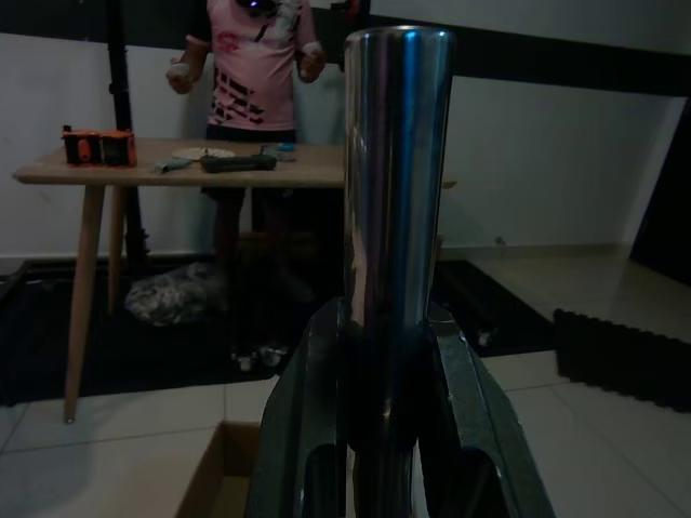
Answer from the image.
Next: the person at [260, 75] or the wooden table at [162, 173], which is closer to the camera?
The wooden table.
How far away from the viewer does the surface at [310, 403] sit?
6.8 centimeters.
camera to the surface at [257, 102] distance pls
143.3 centimeters.
